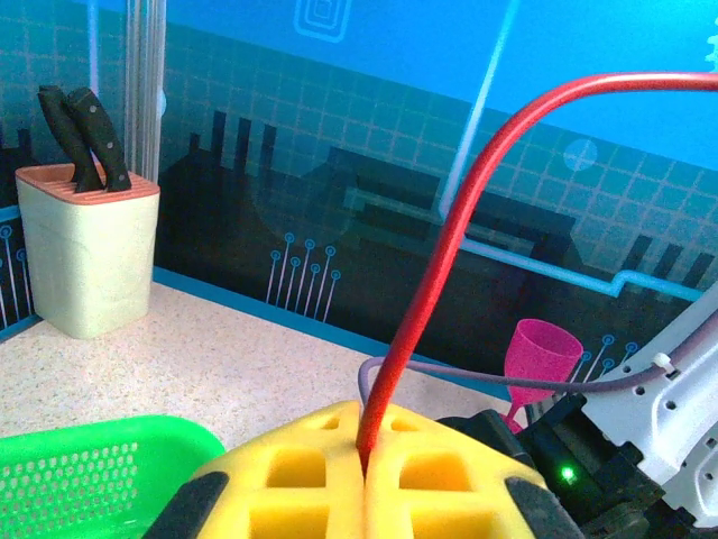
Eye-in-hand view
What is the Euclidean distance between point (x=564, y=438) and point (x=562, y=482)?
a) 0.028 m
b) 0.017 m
a
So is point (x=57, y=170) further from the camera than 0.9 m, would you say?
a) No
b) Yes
a
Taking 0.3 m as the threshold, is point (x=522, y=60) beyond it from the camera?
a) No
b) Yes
b
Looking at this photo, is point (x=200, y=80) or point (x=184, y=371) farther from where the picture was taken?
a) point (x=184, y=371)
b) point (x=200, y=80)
b
